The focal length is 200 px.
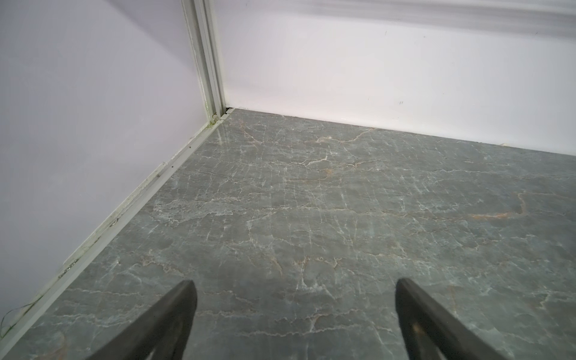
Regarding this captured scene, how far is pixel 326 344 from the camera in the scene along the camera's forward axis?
0.159 meters

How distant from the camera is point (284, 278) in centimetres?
19.4

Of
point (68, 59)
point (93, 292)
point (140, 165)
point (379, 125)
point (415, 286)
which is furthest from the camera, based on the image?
point (379, 125)

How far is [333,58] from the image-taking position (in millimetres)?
382

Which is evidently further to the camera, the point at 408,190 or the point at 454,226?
the point at 408,190

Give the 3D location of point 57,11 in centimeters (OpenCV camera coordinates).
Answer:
(-23.3, -15.5, 20.1)

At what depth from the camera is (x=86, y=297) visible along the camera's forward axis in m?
0.177

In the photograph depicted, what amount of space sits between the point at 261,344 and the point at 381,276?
0.404 feet

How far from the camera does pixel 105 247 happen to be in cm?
21.1

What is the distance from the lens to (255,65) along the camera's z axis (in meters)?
0.417

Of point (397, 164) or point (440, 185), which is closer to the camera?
point (440, 185)

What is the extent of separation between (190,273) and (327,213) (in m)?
0.160

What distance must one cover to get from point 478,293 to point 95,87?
46.3 centimetres

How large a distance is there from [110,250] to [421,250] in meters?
0.329

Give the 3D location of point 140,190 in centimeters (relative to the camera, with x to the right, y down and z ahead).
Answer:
(-23.4, 1.8, 31.5)

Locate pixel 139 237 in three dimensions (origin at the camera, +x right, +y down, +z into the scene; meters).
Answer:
(-0.165, 0.061, 0.220)

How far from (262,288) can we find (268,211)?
0.085 meters

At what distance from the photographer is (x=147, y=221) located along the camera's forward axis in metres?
0.235

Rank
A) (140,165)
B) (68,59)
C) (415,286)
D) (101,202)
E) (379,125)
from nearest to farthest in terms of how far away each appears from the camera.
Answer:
1. (415,286)
2. (68,59)
3. (101,202)
4. (140,165)
5. (379,125)

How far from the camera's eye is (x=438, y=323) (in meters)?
0.066

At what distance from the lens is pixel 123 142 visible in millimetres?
286

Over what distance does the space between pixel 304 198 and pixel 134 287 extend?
193 millimetres

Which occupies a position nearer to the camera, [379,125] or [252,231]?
[252,231]
